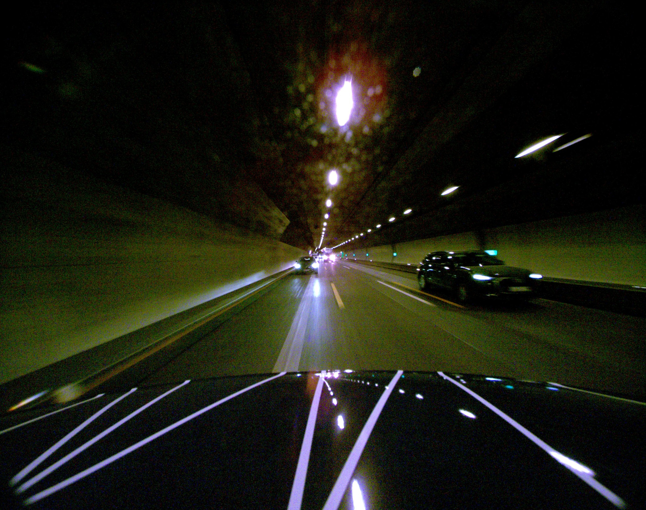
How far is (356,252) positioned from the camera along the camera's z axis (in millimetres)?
73451

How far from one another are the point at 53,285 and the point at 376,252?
46.2 metres

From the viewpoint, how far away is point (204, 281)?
25.6ft

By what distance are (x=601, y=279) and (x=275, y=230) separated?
18.2 meters

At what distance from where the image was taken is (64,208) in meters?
3.66

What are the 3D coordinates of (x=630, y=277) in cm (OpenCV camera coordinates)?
(1138, 74, 844)

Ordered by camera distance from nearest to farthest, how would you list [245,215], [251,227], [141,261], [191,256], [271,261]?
[141,261], [191,256], [245,215], [251,227], [271,261]

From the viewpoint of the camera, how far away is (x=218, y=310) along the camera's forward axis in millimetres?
6863

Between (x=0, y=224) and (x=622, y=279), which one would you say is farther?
(x=622, y=279)

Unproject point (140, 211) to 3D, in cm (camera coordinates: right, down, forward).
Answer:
(-415, -105, 514)

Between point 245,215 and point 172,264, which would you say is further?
point 245,215

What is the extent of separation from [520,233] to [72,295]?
18.2 metres

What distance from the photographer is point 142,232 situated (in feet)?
17.4

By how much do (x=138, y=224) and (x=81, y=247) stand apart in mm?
1338

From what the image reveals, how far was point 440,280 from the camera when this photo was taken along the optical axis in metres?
7.91

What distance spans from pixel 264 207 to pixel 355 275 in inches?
332

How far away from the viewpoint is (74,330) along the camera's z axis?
11.9ft

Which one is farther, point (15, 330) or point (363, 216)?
point (363, 216)

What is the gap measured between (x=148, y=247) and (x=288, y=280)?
10098 mm

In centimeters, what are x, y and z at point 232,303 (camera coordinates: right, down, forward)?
(-321, 162, 798)

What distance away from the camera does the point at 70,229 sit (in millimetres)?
3778

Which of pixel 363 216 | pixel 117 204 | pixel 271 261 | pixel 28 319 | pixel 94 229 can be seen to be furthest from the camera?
pixel 363 216

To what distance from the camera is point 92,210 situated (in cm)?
410
